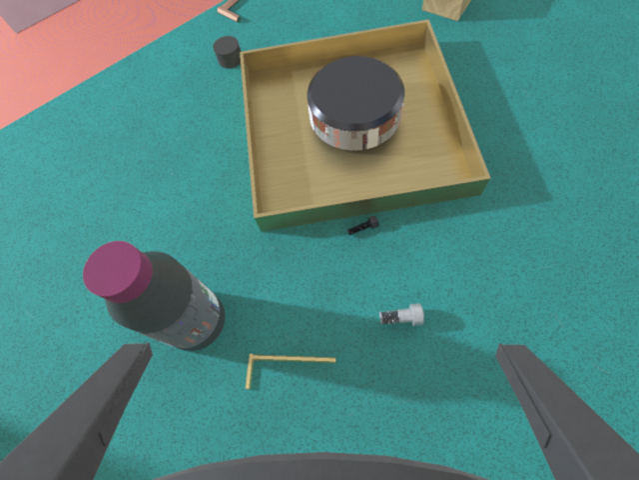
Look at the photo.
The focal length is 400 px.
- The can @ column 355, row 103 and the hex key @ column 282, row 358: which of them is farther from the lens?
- The can.
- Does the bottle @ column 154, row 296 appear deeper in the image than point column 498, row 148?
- No.
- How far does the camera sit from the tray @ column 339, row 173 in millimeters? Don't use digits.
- Three hundred forty-eight millimetres.
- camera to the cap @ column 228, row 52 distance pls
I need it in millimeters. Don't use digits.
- Four hundred millimetres.
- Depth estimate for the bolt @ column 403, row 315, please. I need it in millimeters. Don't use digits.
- Two hundred eighty-three millimetres.
